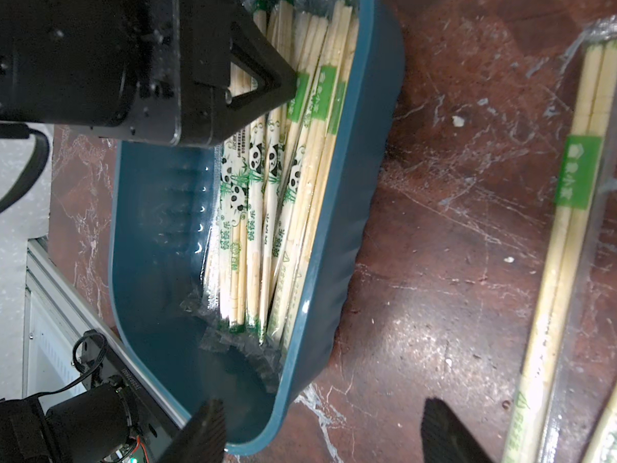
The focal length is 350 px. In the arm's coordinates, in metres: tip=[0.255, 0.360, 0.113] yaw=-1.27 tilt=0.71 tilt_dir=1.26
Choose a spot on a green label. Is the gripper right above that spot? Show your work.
Green label: pixel (582, 147)
Going straight down, the gripper lands at: (437, 308)
Error right in the image ≈ 0.056 m
Error up in the image ≈ 0.073 m
Image right, in the arm's axes = (cos(yaw), sin(yaw)) = (cos(-1.27), sin(-1.27)) = (0.296, -0.955)
Image up, in the arm's axes = (-sin(yaw), cos(yaw)) = (0.955, 0.296)
Move = error right × image right + error up × image up = 0.056 × (0.296, -0.955) + 0.073 × (0.955, 0.296) = (0.086, -0.032) m
New position = tip + move = (0.255, 0.360) + (0.086, -0.032) = (0.341, 0.328) m
Length of the move = √(0.086² + (-0.032)²) = 0.092 m
Lined up (within 0.02 m)? 0.092 ≥ 0.02, so no
